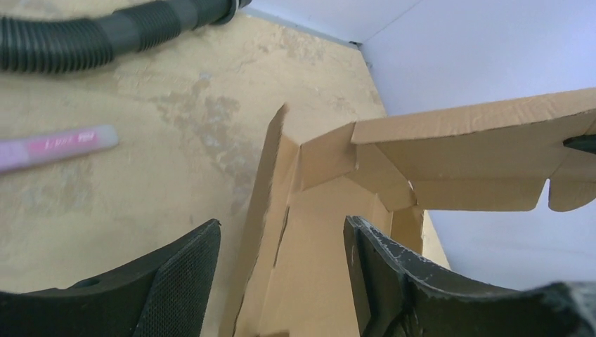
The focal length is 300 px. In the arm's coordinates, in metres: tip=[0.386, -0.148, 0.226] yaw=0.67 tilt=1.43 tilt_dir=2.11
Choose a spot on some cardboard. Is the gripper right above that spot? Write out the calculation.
Cardboard: at (468, 158)
Where the gripper would land: (143, 282)
Error right in the picture ≈ 0.255 m
Error up in the picture ≈ 0.138 m
Picture right, in the arm's axes = (cos(yaw), sin(yaw)) = (cos(0.67), sin(0.67)) = (0.784, 0.621)
Picture up, in the arm's axes = (-sin(yaw), cos(yaw)) = (-0.621, 0.784)
Move = error right × picture right + error up × picture up = 0.255 × (0.784, 0.621) + 0.138 × (-0.621, 0.784) = (0.114, 0.267) m
New position = tip + move = (0.386, -0.148) + (0.114, 0.267) = (0.500, 0.119) m
Distance to move = √(0.114² + 0.267²) = 0.290 m
Lined up (within 0.02 m)? 0.290 ≥ 0.02, so no
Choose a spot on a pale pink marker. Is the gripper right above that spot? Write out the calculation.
Pale pink marker: at (25, 152)
Where the gripper would land: (143, 282)
Error right in the picture ≈ -0.120 m
Error up in the picture ≈ 0.084 m
Picture right, in the arm's axes = (cos(yaw), sin(yaw)) = (cos(0.67), sin(0.67)) = (0.784, 0.621)
Picture up, in the arm's axes = (-sin(yaw), cos(yaw)) = (-0.621, 0.784)
Move = error right × picture right + error up × picture up = -0.120 × (0.784, 0.621) + 0.084 × (-0.621, 0.784) = (-0.146, -0.009) m
New position = tip + move = (0.386, -0.148) + (-0.146, -0.009) = (0.240, -0.157) m
Distance to move = √((-0.146)² + (-0.009)²) = 0.146 m
Lined up (within 0.02 m)? 0.146 ≥ 0.02, so no
